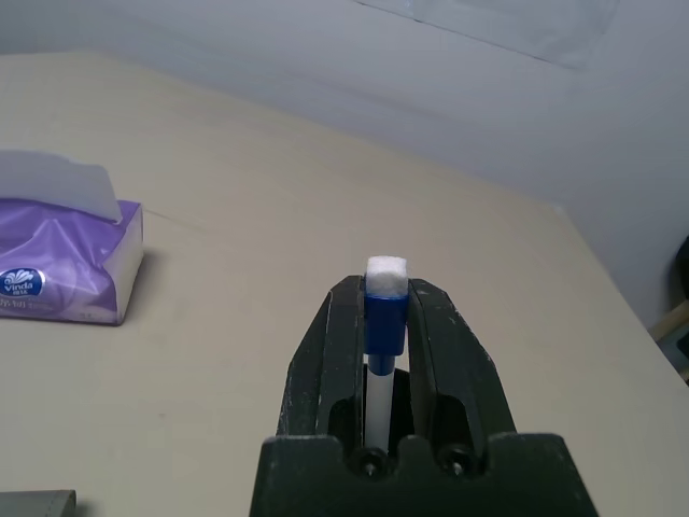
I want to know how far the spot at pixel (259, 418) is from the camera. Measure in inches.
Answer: 11.5in
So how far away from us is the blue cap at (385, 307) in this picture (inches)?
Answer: 4.7in
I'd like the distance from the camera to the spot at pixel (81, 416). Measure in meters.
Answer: 0.255m
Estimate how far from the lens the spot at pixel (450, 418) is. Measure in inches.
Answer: 3.1in
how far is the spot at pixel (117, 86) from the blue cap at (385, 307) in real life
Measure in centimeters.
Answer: 90.6cm
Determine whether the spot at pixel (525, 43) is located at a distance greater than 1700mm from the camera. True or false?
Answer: false
